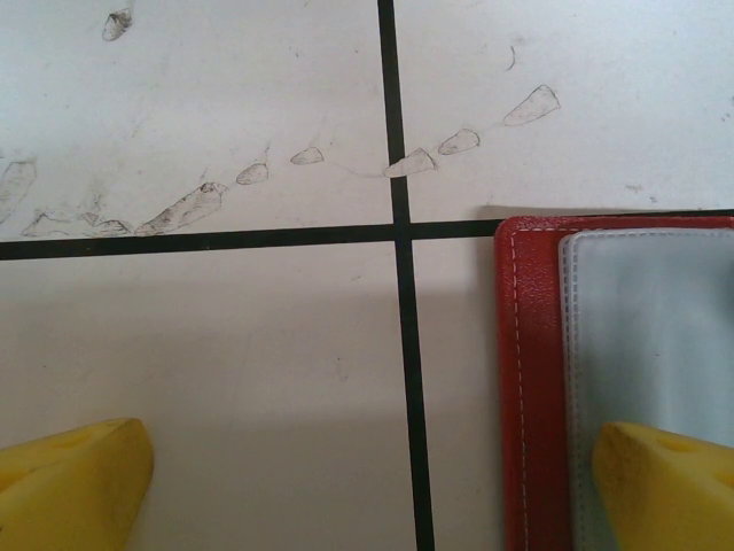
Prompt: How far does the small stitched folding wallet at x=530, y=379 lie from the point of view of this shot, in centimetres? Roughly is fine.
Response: 10

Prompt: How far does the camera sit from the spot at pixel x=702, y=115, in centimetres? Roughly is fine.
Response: 11

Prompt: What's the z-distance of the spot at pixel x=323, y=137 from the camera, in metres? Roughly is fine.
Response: 0.10

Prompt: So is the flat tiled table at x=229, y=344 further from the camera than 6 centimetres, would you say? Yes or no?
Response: Yes.

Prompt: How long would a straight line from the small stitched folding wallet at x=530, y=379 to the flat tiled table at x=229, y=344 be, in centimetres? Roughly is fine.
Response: 7

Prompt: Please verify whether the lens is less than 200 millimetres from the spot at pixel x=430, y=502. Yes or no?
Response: Yes.

